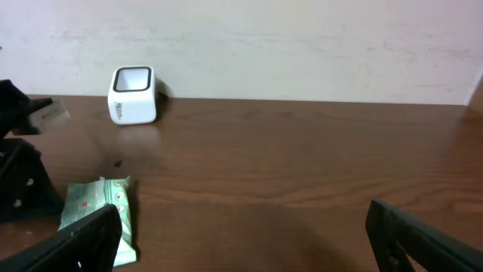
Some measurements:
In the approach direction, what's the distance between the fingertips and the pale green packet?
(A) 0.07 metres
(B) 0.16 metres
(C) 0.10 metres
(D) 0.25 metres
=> B
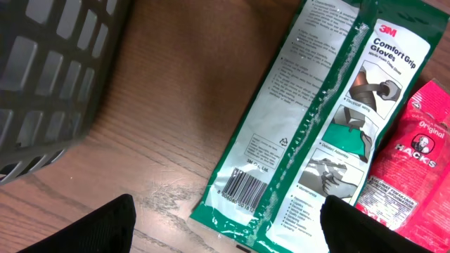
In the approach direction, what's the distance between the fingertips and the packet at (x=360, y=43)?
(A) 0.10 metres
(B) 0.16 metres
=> B
